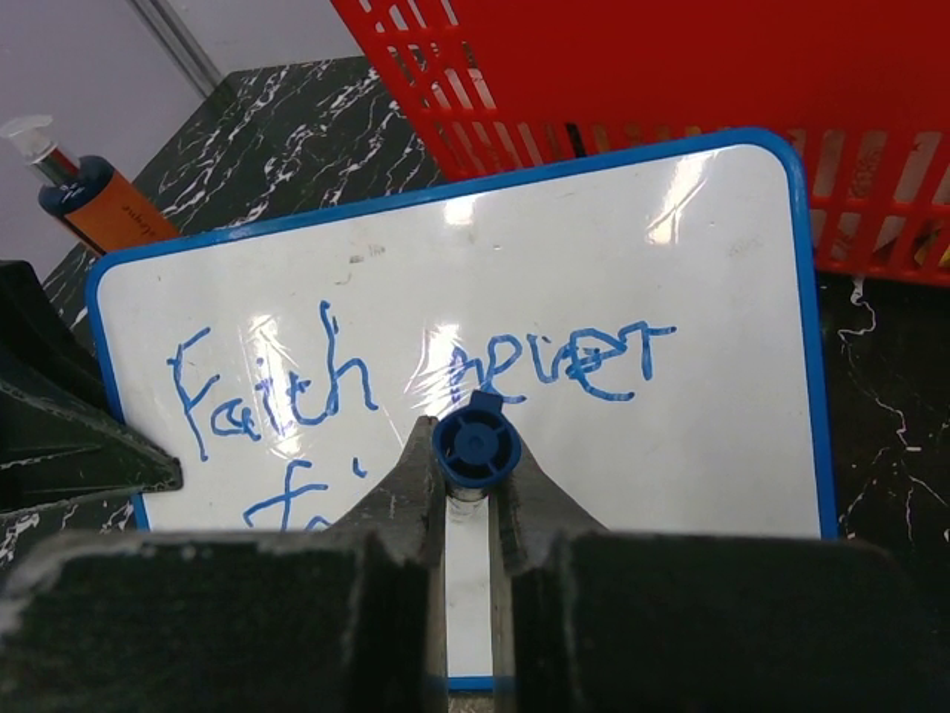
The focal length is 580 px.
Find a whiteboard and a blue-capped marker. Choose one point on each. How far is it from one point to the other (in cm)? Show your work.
Whiteboard: pixel (628, 293), depth: about 21.8 cm
Blue-capped marker: pixel (477, 441), depth: about 9.8 cm
Difference across the image: about 6.8 cm
Depth difference = 21.8 - 9.8 = 12.0 cm
Distance = sqrt(difference across the image^2 + depth difference^2) = sqrt(6.8^2 + 12.0^2) = 13.8 cm
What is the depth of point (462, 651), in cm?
25.7
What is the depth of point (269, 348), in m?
0.249
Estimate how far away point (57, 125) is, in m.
0.651
